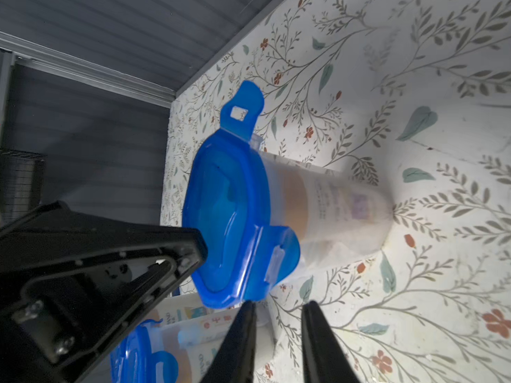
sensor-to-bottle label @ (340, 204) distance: 14.7 cm
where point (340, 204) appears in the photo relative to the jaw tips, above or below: above
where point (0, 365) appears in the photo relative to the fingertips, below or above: below
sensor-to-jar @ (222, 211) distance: 12.0 cm
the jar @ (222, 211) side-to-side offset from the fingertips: left 3.2 cm
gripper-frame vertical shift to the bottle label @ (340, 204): up 1.0 cm
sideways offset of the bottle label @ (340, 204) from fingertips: right 3.6 cm
